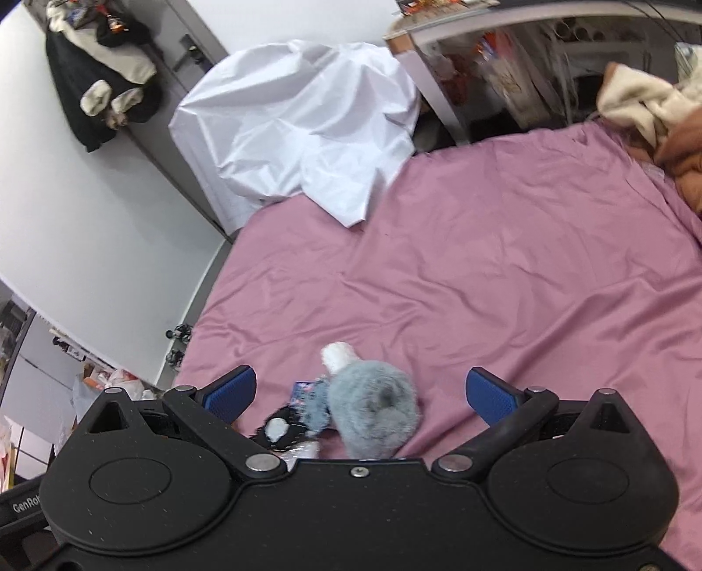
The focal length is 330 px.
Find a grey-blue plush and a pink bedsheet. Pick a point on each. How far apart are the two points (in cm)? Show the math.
Grey-blue plush: at (374, 411), depth ~ 26.3 cm
Pink bedsheet: at (535, 258), depth ~ 34.3 cm
Gap in the image plane ~ 23.7 cm
Depth gap = 34.3 - 26.3 = 8.0 cm
Straight-line distance = sqrt(gap in the image plane**2 + depth gap**2) = sqrt(23.7**2 + 8.0**2) = 25.0 cm
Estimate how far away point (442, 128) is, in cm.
69.8
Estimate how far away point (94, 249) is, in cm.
110.5
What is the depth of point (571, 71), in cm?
64.2
